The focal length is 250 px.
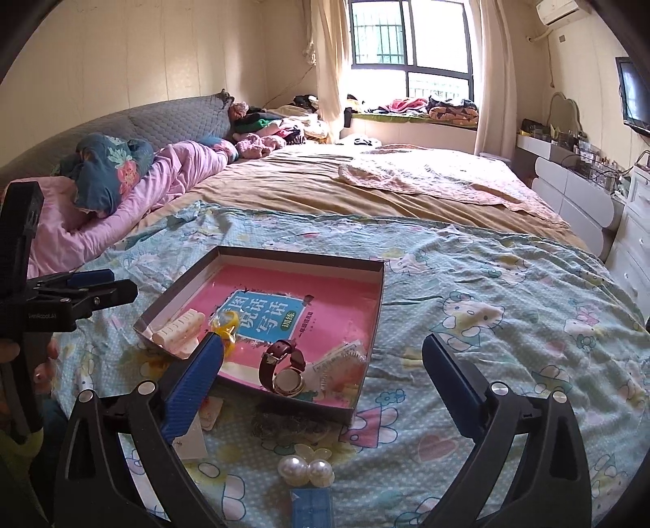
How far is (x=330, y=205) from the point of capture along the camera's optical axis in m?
0.648

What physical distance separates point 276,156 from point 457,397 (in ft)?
5.178

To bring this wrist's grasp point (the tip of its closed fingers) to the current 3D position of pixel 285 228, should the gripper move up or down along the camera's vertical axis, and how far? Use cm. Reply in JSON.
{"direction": "up", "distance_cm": 12.4}

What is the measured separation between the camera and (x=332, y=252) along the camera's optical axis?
1.496 ft

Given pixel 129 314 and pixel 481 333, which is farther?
pixel 129 314

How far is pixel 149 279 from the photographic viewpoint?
425 millimetres

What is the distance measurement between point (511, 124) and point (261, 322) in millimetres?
2854

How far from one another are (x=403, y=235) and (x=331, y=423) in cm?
38.0

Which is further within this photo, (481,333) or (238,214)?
(238,214)

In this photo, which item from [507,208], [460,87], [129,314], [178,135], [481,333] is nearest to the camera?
[481,333]

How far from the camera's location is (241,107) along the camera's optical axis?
6.081 feet

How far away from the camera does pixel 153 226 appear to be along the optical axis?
2.047ft

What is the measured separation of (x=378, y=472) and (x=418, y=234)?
43.1 centimetres

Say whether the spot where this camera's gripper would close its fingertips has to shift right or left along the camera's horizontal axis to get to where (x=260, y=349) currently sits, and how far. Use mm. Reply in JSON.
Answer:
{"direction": "left", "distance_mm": 75}

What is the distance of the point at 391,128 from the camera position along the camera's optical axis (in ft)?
7.809

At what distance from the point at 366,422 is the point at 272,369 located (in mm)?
104

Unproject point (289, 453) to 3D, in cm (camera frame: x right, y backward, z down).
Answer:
(-3.0, -17.7, 16.8)

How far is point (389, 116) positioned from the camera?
2.318 metres

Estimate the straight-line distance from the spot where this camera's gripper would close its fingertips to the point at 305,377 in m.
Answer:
0.131

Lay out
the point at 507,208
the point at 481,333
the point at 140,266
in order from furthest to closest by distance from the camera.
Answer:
the point at 507,208
the point at 140,266
the point at 481,333

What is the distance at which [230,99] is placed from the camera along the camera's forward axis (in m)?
1.795

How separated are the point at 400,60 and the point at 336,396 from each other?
365.2cm

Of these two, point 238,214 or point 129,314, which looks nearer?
point 129,314

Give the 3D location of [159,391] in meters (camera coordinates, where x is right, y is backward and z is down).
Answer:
(-0.055, -0.062, 0.042)

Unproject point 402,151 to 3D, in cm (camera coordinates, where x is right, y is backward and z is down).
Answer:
(47.5, -132.2, -68.8)

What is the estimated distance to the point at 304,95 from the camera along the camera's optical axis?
2.350m

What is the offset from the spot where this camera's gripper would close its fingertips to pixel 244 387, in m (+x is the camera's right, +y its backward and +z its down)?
(-0.074, -0.076, 0.076)
